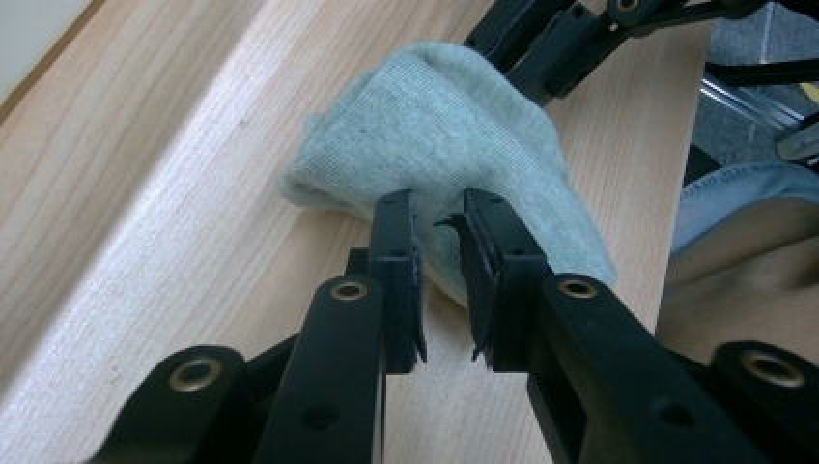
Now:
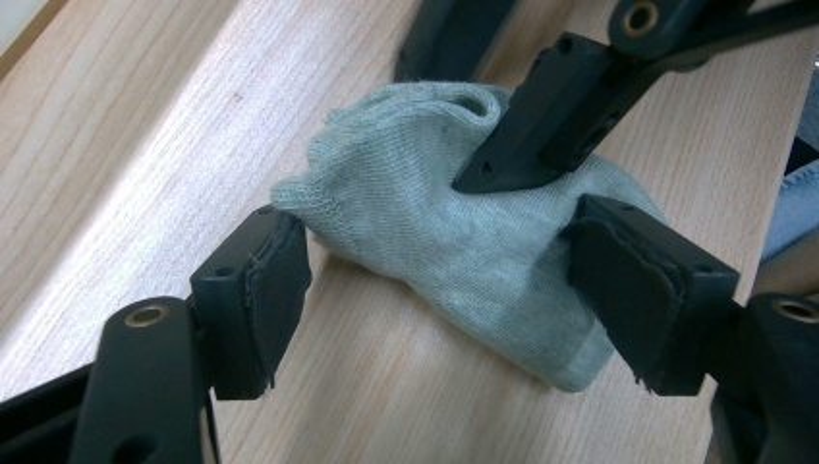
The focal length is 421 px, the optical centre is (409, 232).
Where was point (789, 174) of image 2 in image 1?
[687, 184]
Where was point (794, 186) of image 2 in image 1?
[692, 194]
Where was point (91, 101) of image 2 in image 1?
[105, 127]
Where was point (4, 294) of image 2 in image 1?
[31, 307]
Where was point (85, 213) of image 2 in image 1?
[106, 229]
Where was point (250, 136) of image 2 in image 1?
[257, 157]
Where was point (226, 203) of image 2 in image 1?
[239, 217]
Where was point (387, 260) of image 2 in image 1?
moved
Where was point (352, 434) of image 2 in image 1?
hidden
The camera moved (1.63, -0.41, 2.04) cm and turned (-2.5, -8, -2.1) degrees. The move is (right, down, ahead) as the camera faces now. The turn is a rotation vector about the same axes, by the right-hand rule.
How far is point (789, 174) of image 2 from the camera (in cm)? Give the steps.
Match in image 1: (687, 184)
Lens distortion: small
Without the rotation = (687, 184) rotated by (2.5, 8, 2.1) degrees = (785, 171)
Parallax in x = 785 − 789 = -4 px, too small to triangulate
Depth by eye ≈ 20.2 cm
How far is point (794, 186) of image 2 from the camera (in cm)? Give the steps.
Match in image 1: (692, 194)
Lens distortion: small
Without the rotation = (692, 194) rotated by (2.5, 8, 2.1) degrees = (790, 183)
Parallax in x = 790 − 794 = -4 px, too small to triangulate
Depth by eye ≈ 20.0 cm
